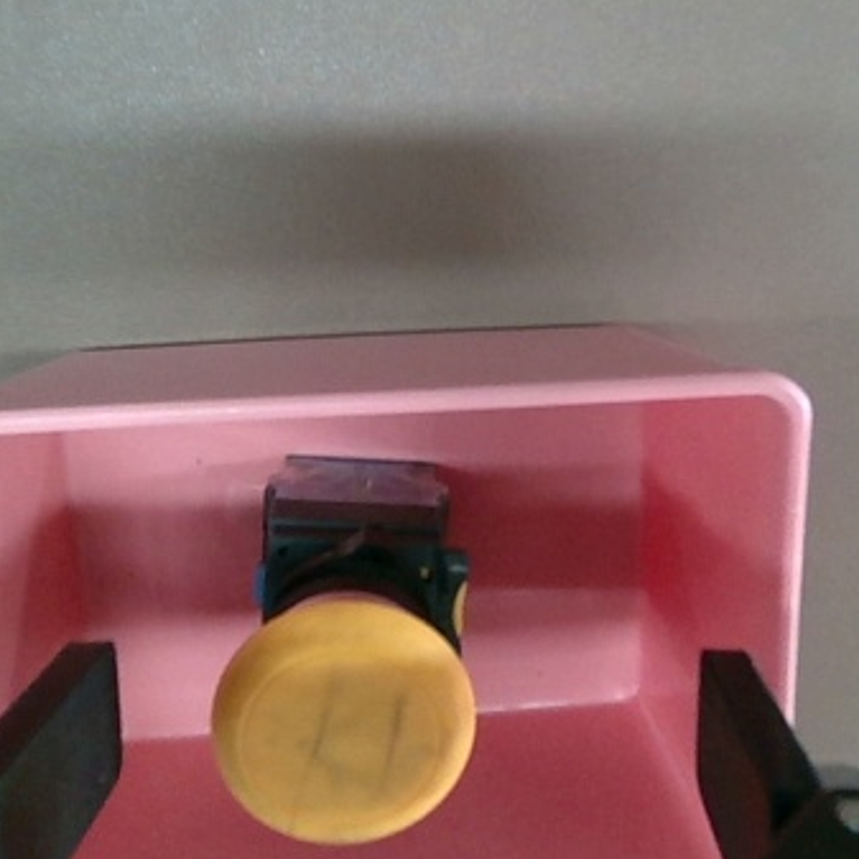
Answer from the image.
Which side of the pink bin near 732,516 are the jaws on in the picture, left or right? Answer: Left.
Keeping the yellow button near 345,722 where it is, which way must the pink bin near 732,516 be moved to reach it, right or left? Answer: Left.
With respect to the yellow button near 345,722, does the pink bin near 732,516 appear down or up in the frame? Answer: Up.
